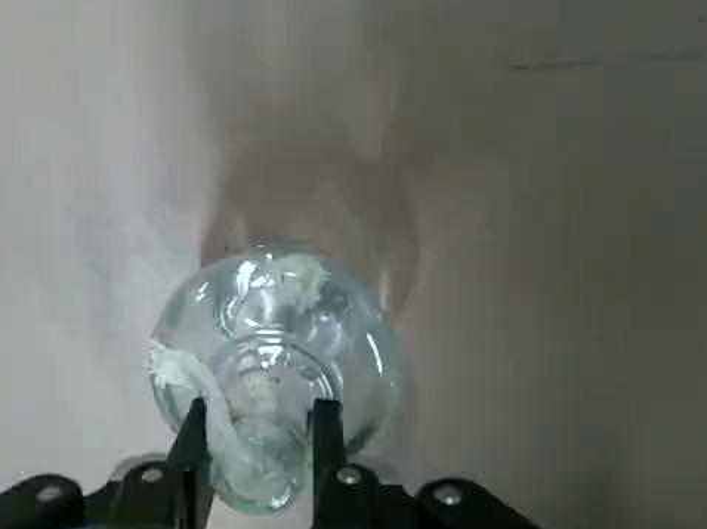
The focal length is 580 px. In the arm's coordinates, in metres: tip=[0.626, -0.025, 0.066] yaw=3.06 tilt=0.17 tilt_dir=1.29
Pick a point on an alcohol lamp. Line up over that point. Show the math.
Alcohol lamp: at (268, 356)
Going straight down, the gripper lands at: (268, 428)
Offset right in the image ~ 0.000 m
Offset up in the image ~ 0.014 m
Image right, in the arm's axes = (cos(yaw), sin(yaw)) = (cos(3.06), sin(3.06)) = (-0.997, 0.082)
Image up, in the arm's axes = (-sin(yaw), cos(yaw)) = (-0.082, -0.997)
Move = offset right * image right + offset up * image up = 0.000 * (-0.997, 0.082) + 0.014 * (-0.082, -0.997) = (-0.001, -0.014) m
Goal = tip + move = (0.626, -0.025) + (-0.001, -0.014) = (0.625, -0.039) m
Distance to move = sqrt((-0.001)**2 + (-0.014)**2) = 0.014 m
Lined up already (within 0.02 m)? 0.014 < 0.02, so yes
